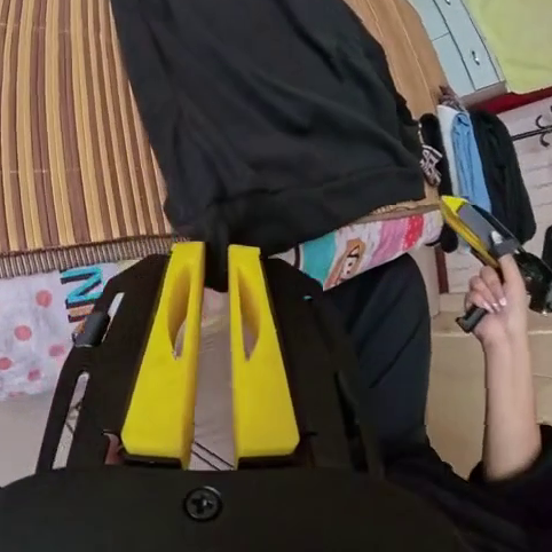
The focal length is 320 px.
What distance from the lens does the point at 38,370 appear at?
0.166m

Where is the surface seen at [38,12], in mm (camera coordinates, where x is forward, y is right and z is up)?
(141, -164, 194)

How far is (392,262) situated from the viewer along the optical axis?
0.631 meters

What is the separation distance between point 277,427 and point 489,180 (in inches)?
36.99

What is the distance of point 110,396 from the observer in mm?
66

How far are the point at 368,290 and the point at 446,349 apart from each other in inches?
74.15

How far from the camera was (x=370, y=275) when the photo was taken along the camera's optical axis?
2.013ft

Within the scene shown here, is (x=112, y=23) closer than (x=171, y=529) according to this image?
No

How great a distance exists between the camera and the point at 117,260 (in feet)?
0.617

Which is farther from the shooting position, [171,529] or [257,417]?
[257,417]

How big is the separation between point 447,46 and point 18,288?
2.953 m

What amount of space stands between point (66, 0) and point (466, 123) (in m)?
0.921

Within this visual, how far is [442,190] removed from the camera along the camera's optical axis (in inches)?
31.57

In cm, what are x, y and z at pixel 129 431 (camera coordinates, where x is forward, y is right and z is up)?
(6.1, -3.0, -3.4)

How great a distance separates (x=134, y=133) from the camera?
0.646 ft

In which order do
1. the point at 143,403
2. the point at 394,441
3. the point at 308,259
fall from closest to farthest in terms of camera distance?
the point at 143,403
the point at 308,259
the point at 394,441

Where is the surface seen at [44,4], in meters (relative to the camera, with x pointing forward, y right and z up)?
(0.143, -0.164, 0.204)

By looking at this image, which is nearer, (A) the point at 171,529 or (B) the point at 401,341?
(A) the point at 171,529

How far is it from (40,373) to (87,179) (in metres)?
0.132

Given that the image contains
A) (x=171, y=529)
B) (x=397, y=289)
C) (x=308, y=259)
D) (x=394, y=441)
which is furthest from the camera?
(x=397, y=289)

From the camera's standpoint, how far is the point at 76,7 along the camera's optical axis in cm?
16.2

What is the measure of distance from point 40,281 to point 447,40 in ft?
9.722

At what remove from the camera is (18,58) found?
0.444ft
